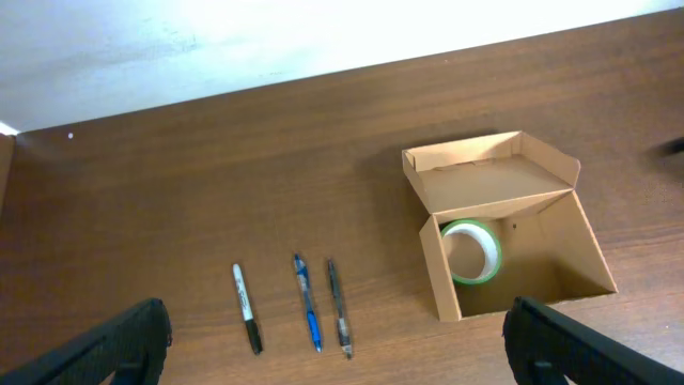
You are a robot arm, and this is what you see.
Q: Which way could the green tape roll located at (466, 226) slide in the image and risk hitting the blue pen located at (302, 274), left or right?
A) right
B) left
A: B
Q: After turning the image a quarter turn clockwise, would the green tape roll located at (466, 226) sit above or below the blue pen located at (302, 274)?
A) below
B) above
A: A
